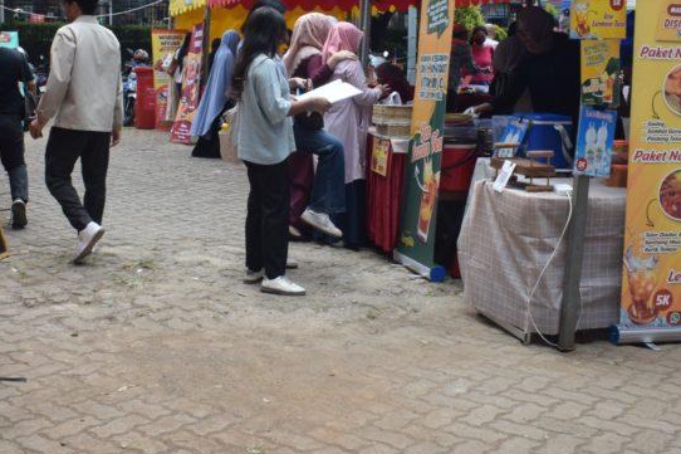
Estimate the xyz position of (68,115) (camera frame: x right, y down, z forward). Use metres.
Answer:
(-1.94, -0.80, 6.54)

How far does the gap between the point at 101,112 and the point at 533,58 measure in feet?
10.2

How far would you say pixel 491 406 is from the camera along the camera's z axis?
14.8ft

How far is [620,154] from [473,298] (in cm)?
123

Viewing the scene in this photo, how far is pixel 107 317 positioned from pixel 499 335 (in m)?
2.34

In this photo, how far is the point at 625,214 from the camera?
213 inches

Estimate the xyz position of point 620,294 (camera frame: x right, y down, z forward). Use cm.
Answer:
(156, 37, 551)

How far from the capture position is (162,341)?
5.26 metres

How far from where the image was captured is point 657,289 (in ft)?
18.0

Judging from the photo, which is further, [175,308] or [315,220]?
[315,220]

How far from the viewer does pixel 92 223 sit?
6.85 m

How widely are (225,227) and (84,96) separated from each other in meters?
2.40

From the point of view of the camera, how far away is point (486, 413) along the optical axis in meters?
4.44

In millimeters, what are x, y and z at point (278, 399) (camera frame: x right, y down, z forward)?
(-298, 809, 4496)

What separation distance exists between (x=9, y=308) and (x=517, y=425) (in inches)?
126

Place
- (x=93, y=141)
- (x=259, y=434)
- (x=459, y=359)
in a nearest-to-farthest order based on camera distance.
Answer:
(x=259, y=434) < (x=459, y=359) < (x=93, y=141)

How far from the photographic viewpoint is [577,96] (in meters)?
6.75

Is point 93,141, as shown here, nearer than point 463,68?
Yes

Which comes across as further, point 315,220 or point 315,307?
point 315,220

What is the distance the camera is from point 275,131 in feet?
19.7

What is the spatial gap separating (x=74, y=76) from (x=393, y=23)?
11327 mm

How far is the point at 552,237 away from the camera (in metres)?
5.35

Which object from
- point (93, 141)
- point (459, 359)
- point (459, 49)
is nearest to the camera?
point (459, 359)
